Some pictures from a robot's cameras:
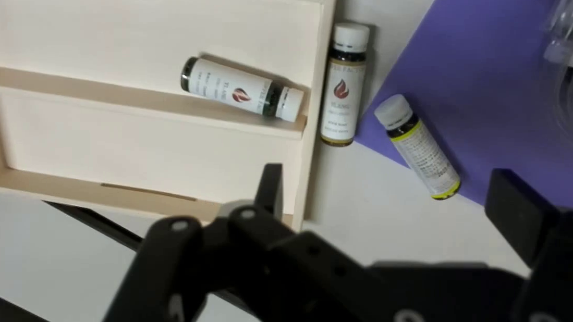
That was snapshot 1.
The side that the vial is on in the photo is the right.
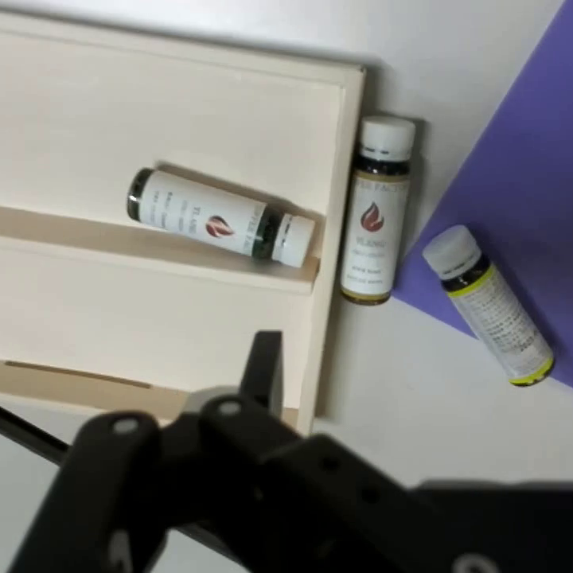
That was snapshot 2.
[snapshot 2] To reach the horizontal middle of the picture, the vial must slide left.
